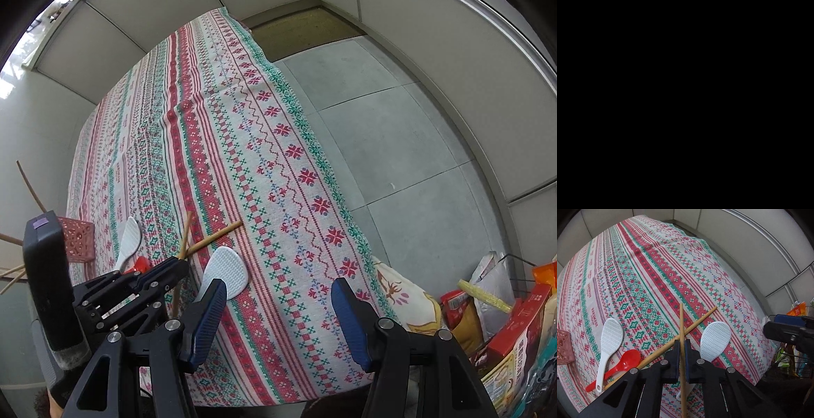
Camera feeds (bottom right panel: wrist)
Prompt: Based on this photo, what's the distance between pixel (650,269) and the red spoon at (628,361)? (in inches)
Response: I get 6 in.

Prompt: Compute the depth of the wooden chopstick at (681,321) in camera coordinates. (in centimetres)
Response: Somewhere near 14 cm.

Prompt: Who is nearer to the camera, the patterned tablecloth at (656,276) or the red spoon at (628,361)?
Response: That would be the red spoon.

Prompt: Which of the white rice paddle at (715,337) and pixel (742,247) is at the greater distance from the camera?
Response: That would be pixel (742,247).

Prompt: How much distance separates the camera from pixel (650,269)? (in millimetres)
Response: I'd estimate 161 mm.

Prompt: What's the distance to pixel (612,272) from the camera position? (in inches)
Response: About 6 in from the camera.

